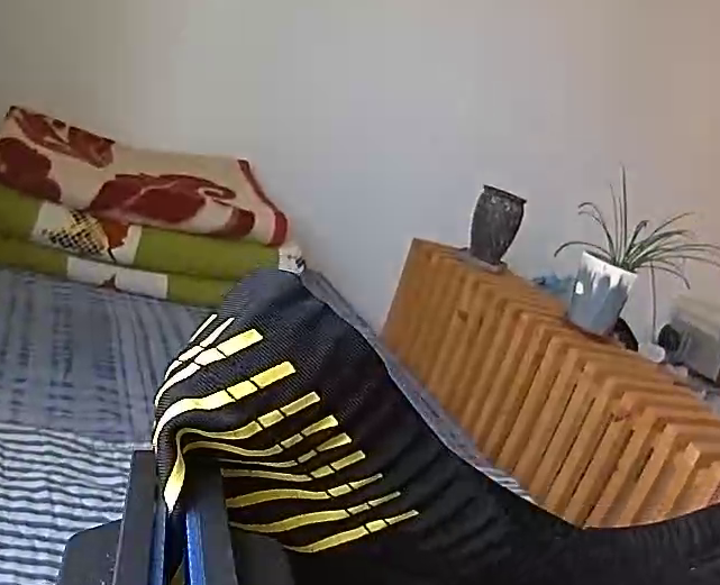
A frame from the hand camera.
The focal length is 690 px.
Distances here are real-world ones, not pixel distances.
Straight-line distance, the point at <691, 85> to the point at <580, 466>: 1.73 m.
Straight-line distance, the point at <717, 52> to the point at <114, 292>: 2.32 m.
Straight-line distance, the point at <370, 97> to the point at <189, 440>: 2.00 m.
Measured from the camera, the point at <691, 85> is 2.31 m away.
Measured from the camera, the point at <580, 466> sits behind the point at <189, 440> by 1.13 m.
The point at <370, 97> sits 2.02 m from the camera.
